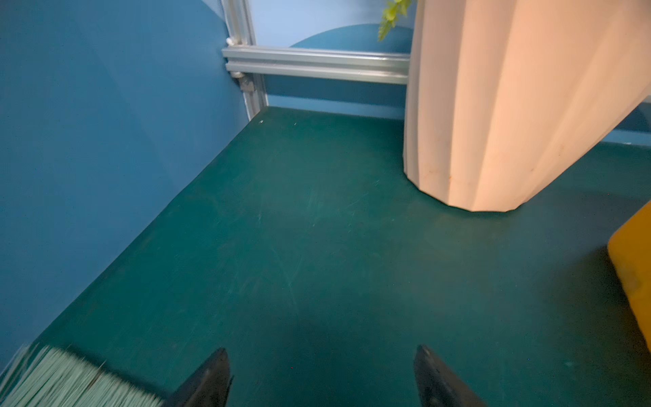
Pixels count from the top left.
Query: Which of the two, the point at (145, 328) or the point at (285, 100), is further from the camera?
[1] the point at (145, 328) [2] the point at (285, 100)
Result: [2]
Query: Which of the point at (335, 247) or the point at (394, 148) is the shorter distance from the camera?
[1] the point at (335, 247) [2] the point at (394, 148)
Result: [1]
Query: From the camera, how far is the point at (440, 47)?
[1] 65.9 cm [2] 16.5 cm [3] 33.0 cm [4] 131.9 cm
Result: [2]
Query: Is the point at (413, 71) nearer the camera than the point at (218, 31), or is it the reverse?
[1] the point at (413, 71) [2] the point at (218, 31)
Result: [1]
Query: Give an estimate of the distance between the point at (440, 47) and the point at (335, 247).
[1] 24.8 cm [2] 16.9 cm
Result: [2]
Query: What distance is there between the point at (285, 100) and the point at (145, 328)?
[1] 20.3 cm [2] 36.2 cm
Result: [2]
